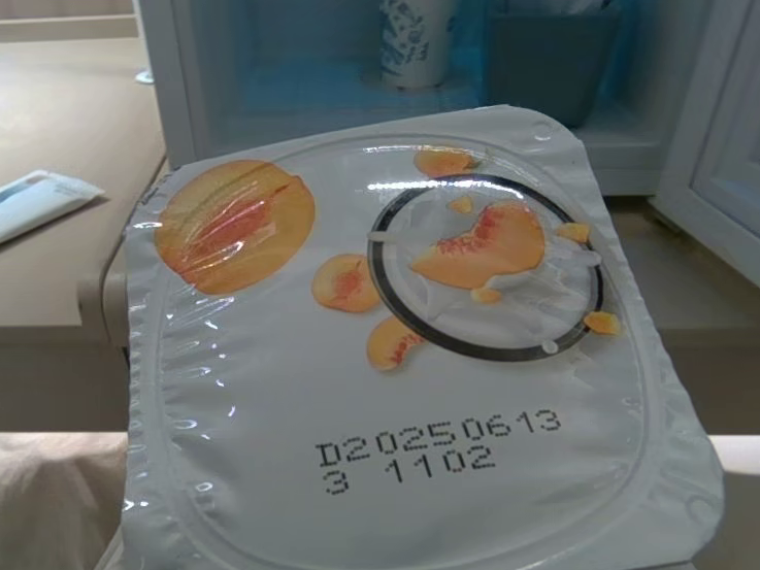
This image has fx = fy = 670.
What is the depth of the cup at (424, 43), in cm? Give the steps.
Actual size ≈ 5.3 cm
Opposite edges: (382, 43), (450, 43)
Apparent size = 450 - 382 = 68 px
Depth = focal length * actual size / apparent size = 670 * 5.3 / 68 = 52.2 cm
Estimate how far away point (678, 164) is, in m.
0.426
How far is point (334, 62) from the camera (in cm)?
60.4
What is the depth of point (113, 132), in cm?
65.6
